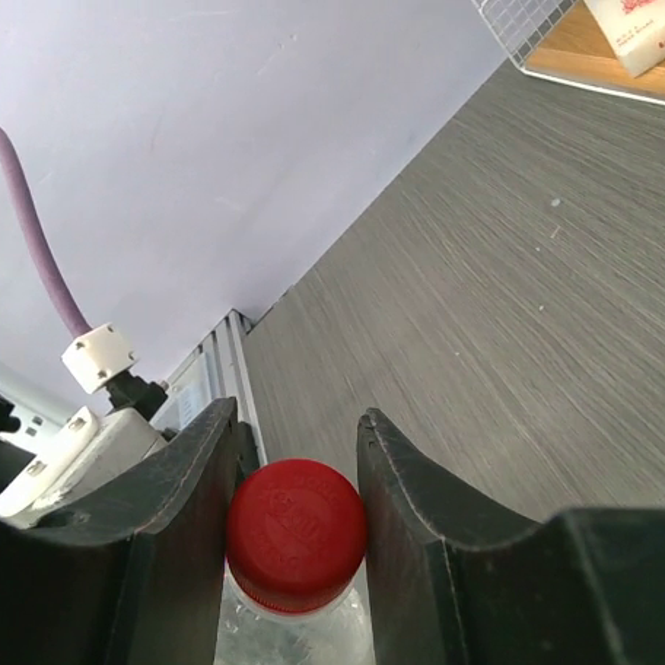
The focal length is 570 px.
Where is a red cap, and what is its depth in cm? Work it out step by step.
Pixel: (296, 518)
Endpoints: (297, 460), (297, 613)
Size in the image = 613 - 460 = 153 px
True size ≈ 3.1 cm
Distance = focal length × true size / size in the image = 570 × 3.1 / 153 = 11.5 cm
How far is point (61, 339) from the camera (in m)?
0.77
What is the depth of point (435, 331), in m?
0.48
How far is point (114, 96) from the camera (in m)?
0.60
